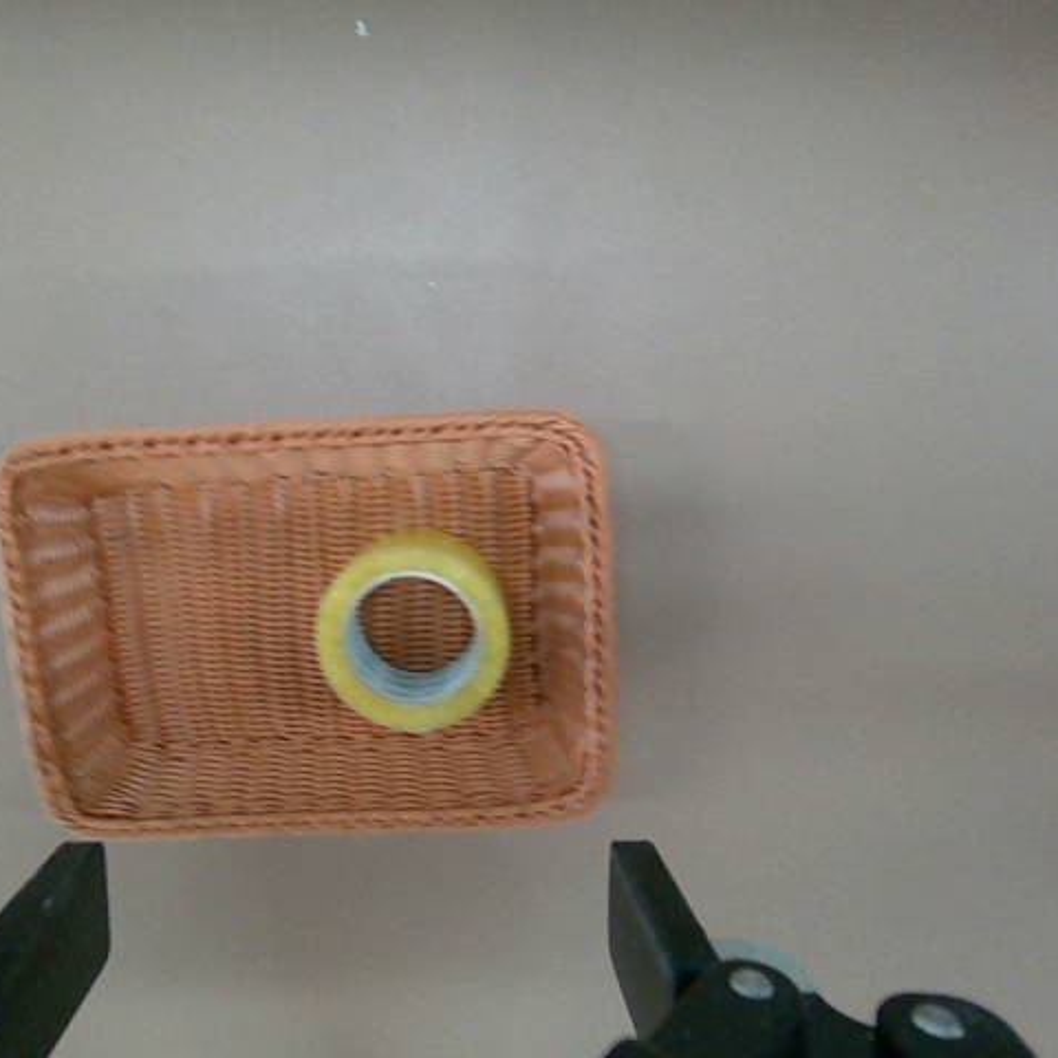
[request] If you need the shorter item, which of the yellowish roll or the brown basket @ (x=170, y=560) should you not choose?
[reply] the brown basket
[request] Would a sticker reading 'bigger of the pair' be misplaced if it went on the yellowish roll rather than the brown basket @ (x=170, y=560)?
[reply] yes
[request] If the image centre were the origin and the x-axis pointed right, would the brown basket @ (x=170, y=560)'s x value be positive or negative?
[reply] negative
